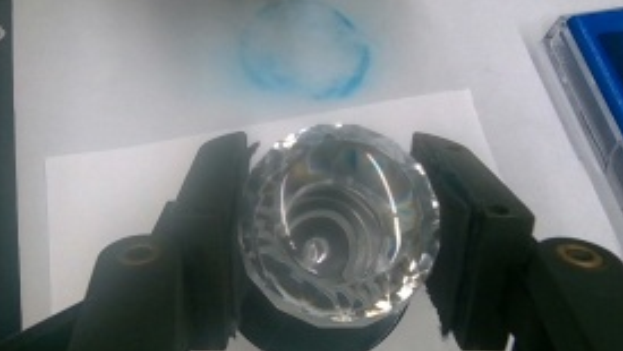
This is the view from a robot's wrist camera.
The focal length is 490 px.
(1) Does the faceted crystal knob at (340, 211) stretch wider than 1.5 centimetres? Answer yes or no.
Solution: yes
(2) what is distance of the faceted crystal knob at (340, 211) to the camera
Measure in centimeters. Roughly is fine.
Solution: 9 centimetres
